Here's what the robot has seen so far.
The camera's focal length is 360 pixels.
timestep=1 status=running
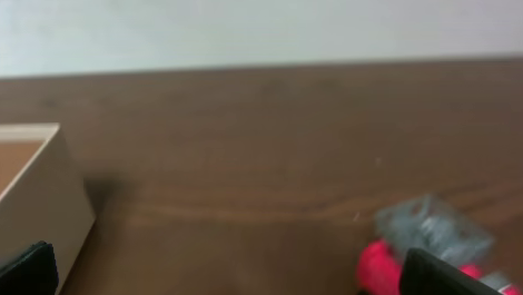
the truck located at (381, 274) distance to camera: 0.21 meters
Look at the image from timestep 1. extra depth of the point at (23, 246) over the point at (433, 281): 0.11 meters
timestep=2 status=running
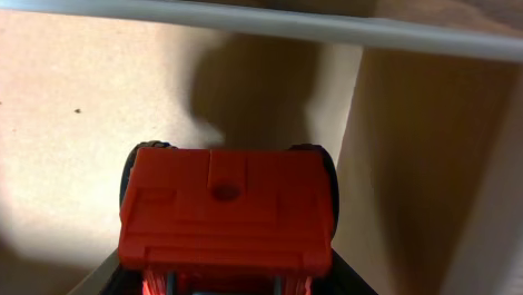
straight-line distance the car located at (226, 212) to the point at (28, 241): 0.15 meters
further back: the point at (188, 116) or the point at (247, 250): The point at (188, 116)
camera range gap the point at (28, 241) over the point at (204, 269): 0.10 meters
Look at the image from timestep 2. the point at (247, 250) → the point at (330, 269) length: 0.02 meters
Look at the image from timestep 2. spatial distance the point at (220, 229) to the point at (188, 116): 0.08 meters
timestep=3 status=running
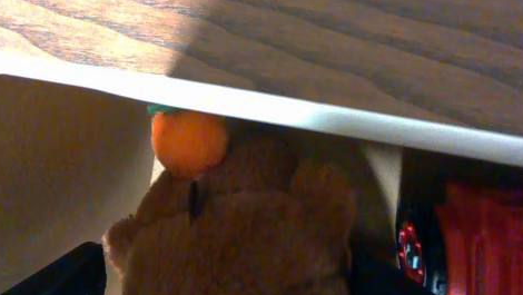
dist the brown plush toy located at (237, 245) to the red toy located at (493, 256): 0.07 meters
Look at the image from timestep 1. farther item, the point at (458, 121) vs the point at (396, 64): The point at (396, 64)
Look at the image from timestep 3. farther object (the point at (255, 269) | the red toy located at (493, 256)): The red toy located at (493, 256)
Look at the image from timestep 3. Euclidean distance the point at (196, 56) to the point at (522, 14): 0.12 meters
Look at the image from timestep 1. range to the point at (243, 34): 0.56 meters
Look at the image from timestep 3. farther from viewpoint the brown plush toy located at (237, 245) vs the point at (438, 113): The point at (438, 113)
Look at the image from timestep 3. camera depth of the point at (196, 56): 0.14 meters
